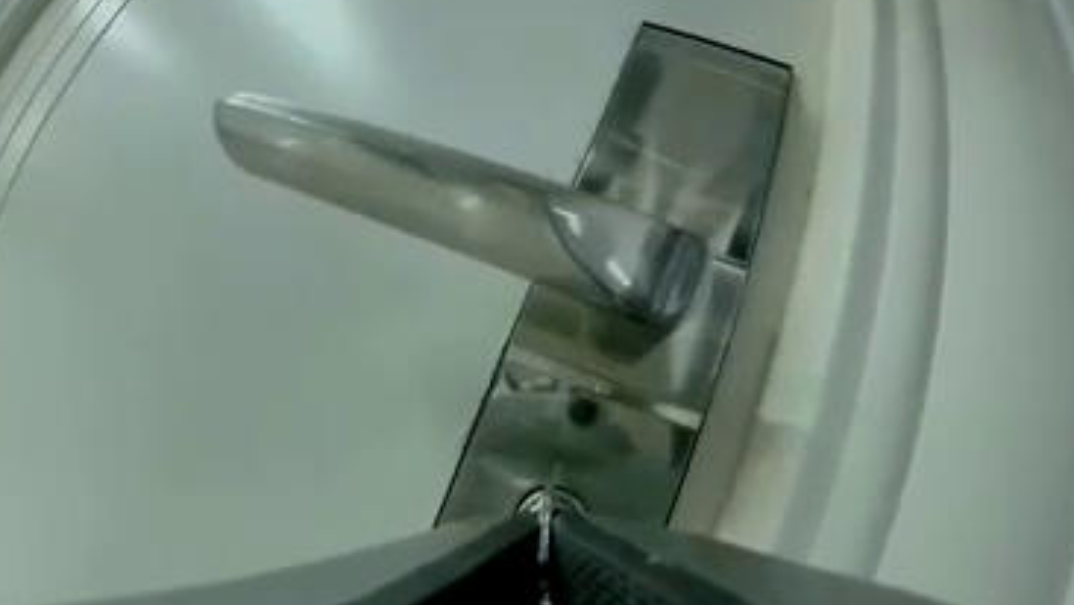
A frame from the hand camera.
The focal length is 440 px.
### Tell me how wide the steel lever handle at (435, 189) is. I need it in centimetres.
2.1

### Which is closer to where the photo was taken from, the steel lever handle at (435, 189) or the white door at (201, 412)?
steel lever handle

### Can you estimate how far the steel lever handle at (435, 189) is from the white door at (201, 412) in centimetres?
14.6

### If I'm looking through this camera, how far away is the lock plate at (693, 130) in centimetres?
15.7

